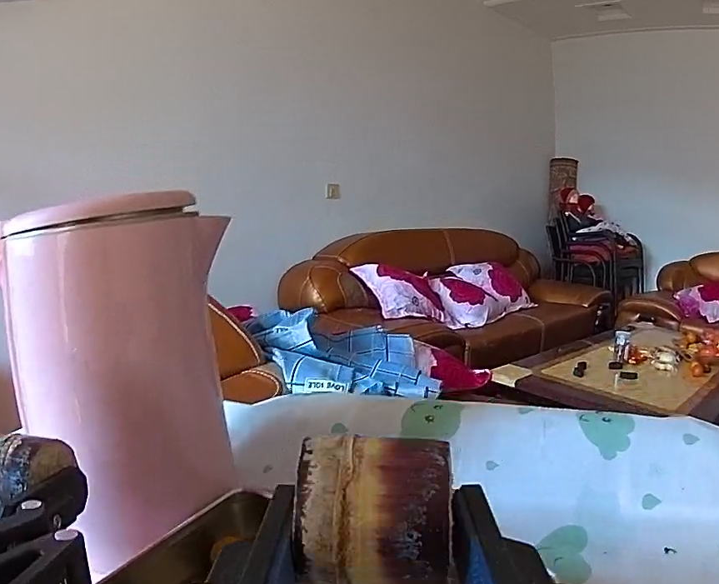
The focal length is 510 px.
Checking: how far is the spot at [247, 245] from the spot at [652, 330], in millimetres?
2101 millimetres
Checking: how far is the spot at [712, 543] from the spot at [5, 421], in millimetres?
2471 millimetres
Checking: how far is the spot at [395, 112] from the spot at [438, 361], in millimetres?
2150 millimetres
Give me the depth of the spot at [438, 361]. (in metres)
1.606 metres
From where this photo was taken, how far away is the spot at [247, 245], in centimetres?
265.0 centimetres
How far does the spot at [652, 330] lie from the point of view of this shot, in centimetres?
220.9 centimetres
